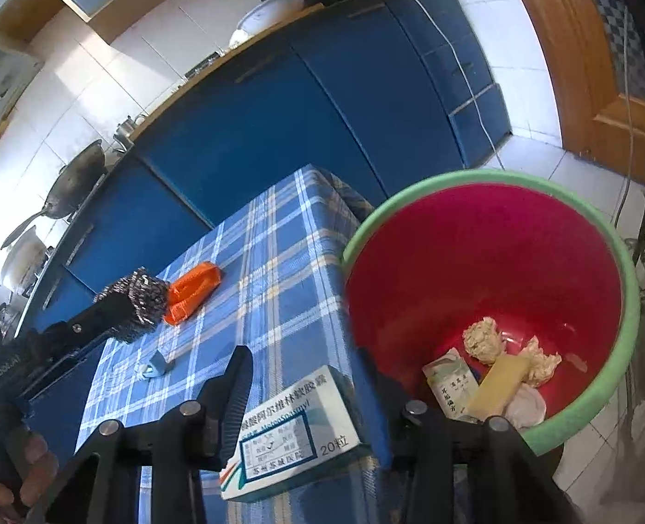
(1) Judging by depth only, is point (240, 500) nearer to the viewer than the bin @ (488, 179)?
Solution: Yes
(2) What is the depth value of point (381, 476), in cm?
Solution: 10.4
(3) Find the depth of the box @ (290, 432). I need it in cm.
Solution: 12.7
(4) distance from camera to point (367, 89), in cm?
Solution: 69.9
